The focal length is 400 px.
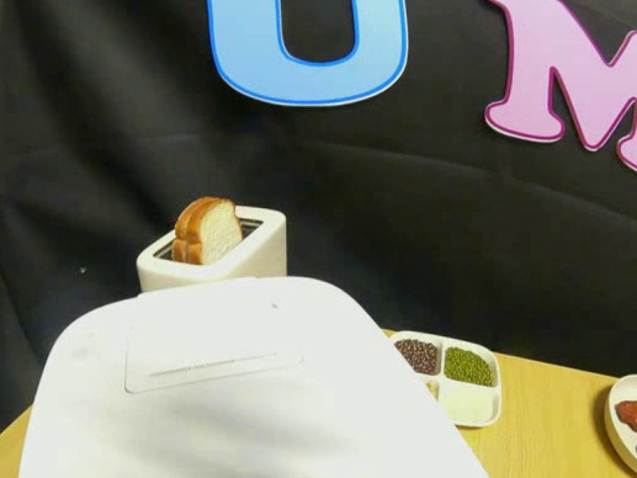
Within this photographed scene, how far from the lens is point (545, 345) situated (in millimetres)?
579

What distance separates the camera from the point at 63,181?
65.4 cm

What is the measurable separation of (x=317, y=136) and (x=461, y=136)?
0.670 ft

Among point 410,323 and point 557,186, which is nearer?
point 557,186

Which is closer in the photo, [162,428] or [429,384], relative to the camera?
[162,428]

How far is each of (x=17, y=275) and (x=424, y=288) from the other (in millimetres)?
831

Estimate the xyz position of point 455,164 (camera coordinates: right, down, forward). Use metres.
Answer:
(0.194, -0.127, 0.531)

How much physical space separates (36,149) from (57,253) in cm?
26.2

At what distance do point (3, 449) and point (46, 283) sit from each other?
0.522 m

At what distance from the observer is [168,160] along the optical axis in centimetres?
62.5

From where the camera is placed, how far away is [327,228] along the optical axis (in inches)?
24.17

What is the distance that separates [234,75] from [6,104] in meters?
0.486

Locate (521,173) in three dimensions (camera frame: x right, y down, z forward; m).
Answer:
(0.289, -0.121, 0.506)

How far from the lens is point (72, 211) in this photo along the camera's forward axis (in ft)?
2.226

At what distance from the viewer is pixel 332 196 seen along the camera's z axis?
59.3 centimetres

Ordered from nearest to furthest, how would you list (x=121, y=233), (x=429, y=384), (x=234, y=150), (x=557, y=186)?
(x=429, y=384)
(x=557, y=186)
(x=234, y=150)
(x=121, y=233)

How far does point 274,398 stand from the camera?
7.09 inches

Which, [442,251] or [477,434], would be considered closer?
[477,434]

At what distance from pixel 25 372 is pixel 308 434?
920 millimetres

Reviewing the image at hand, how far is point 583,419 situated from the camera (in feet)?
1.252

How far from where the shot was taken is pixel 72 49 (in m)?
0.541

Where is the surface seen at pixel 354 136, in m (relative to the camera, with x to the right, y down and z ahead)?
(0.054, -0.170, 0.552)

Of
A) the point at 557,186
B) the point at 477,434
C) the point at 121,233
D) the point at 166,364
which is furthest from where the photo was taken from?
the point at 121,233
